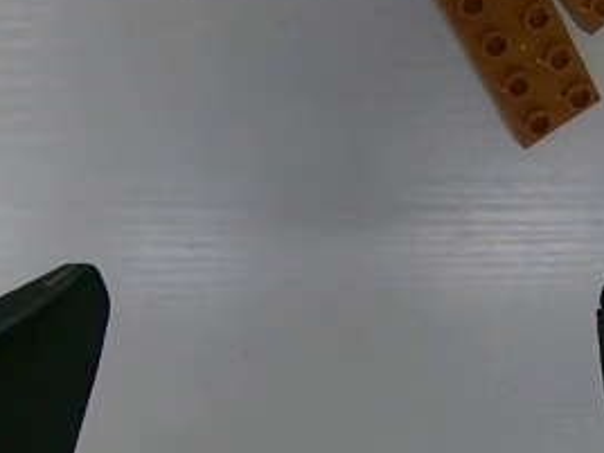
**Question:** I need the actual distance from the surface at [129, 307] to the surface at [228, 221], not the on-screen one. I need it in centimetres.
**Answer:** 4.5

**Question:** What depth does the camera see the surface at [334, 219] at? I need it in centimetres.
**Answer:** 30.5

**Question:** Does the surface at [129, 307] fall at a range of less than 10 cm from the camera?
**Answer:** nope

